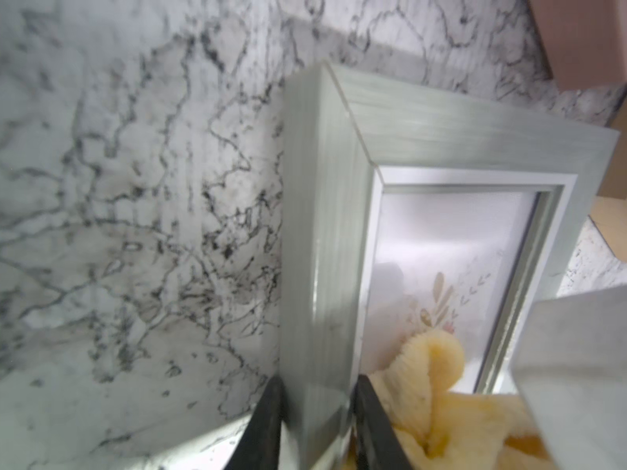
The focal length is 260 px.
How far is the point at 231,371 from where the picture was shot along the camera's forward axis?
3.14 inches

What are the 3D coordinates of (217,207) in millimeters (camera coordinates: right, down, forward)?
(-24, -6, 65)

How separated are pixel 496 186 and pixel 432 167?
1.31 inches

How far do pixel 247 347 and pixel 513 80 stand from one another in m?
0.126

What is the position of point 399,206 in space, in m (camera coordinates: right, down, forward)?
(0.026, -0.008, 0.081)

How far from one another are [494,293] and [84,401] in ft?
0.500

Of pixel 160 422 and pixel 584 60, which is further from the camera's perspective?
pixel 584 60

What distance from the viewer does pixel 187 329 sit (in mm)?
70

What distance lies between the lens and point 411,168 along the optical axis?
0.069 meters

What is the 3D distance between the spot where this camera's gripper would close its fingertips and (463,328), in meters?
0.072

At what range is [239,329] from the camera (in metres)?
0.077

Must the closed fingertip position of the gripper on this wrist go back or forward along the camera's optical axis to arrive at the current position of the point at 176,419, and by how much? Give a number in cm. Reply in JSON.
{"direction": "back", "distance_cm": 1.8}

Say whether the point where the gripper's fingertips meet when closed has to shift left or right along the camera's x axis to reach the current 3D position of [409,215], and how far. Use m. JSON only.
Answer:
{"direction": "right", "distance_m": 0.032}

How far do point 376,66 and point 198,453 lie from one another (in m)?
0.122

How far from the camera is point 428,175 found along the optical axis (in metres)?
0.072

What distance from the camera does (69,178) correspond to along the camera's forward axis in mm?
50

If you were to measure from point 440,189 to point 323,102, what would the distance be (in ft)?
0.170

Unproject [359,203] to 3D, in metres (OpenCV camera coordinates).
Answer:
(0.011, -0.007, 0.062)

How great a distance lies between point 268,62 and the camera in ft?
0.199

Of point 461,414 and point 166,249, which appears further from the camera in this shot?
point 461,414

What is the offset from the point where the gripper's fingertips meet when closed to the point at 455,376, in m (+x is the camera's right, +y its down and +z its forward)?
(0.056, -0.001, 0.006)

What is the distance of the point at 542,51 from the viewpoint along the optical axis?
0.326 feet

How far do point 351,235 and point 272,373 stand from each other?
0.055m

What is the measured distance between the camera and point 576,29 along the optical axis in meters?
0.088
